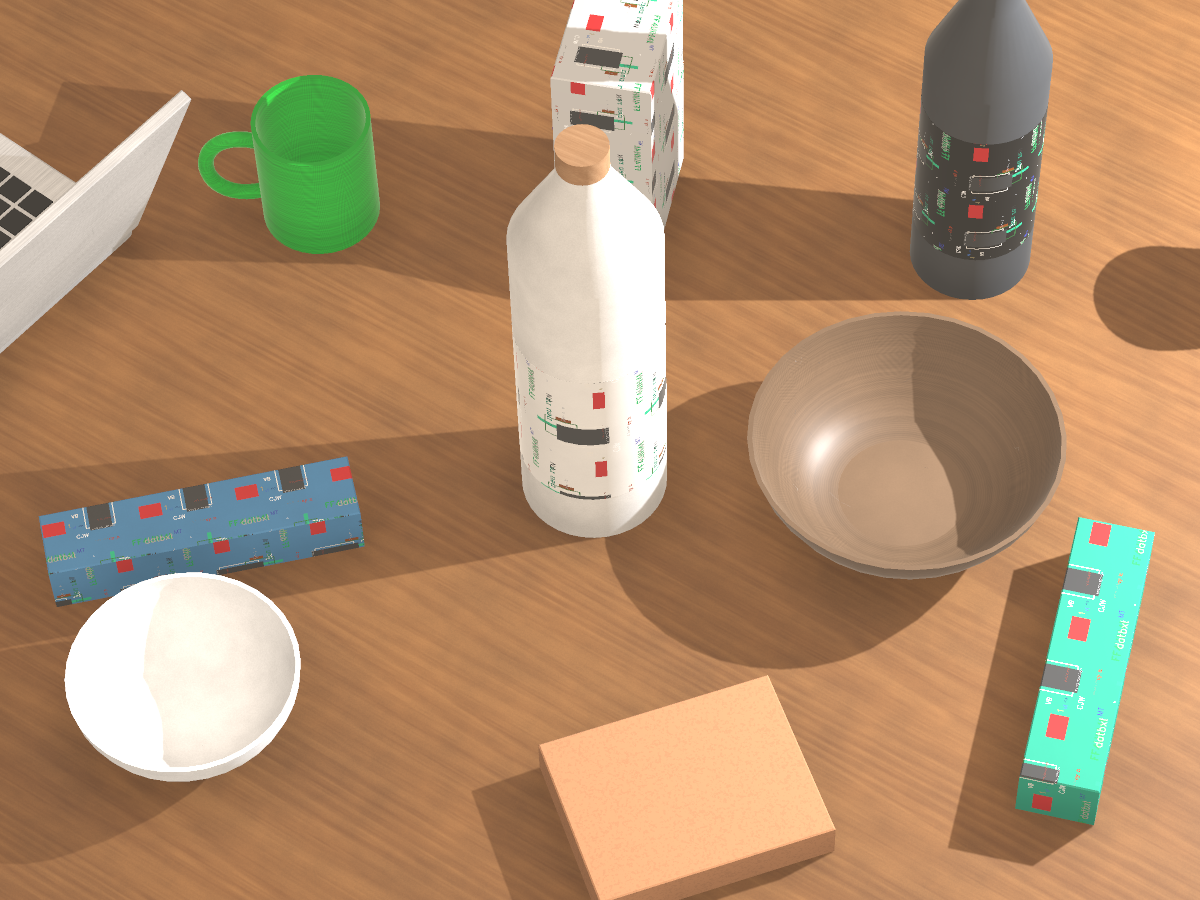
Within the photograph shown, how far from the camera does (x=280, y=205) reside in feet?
7.705

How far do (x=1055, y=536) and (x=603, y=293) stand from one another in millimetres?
354

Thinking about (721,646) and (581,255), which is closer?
(581,255)

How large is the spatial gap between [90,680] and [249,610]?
0.329 feet

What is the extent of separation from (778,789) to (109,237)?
56.7cm

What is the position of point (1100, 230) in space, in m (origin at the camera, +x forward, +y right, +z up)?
(2.375, 0.317, 0.139)

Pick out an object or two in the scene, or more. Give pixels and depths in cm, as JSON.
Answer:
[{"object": "bowl", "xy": [183, 676], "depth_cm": 219.0}]

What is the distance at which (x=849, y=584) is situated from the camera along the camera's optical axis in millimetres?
2223

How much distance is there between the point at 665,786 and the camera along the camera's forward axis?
2.115 m

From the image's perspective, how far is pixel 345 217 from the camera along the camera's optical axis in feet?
7.728

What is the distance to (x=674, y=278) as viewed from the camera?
2.360m

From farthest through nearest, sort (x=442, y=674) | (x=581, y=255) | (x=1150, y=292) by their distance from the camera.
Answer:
(x=1150, y=292) > (x=442, y=674) > (x=581, y=255)

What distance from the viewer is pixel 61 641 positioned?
221.1 centimetres

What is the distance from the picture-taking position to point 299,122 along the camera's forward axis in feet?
7.807

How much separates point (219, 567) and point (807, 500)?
0.353 m

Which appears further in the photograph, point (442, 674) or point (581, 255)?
point (442, 674)

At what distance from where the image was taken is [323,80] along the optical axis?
2349mm

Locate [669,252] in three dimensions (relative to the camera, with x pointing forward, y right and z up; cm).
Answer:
(237.2, 4.4, 12.5)
